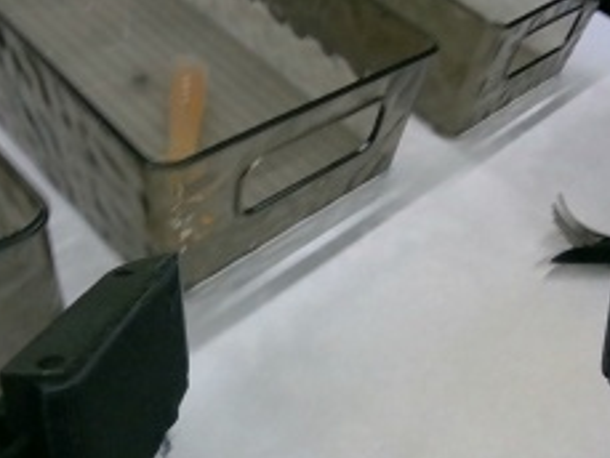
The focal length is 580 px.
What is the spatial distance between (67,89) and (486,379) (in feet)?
0.639

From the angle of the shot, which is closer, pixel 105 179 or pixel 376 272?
pixel 105 179

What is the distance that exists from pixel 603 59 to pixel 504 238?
0.798ft

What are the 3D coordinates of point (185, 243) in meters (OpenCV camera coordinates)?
(-0.044, 0.006, 0.218)

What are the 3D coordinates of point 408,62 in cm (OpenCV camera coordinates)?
(4.5, -7.2, 24.7)

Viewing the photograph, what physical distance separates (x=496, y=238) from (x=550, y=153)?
0.094 meters

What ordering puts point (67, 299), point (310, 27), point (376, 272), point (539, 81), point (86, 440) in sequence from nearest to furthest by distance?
1. point (86, 440)
2. point (67, 299)
3. point (376, 272)
4. point (310, 27)
5. point (539, 81)

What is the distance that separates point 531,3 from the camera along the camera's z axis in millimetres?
414

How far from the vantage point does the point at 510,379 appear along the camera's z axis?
0.239 m

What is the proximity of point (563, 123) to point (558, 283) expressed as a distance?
5.67 inches

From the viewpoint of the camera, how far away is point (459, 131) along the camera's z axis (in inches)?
13.38

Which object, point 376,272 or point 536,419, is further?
point 376,272

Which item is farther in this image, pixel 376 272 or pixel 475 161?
pixel 475 161

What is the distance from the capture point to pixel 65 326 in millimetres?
76

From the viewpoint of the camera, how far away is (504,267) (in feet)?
0.922

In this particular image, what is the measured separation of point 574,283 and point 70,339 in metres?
0.266

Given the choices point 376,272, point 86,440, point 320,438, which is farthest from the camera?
point 376,272

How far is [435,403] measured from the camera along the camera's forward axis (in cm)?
22.6

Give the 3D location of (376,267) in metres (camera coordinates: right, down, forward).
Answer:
(0.034, 0.018, 0.269)

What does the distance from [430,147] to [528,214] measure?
68 millimetres

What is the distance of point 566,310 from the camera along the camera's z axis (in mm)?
269

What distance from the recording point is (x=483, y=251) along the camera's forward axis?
0.940ft

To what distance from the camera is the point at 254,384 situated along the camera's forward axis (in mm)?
221
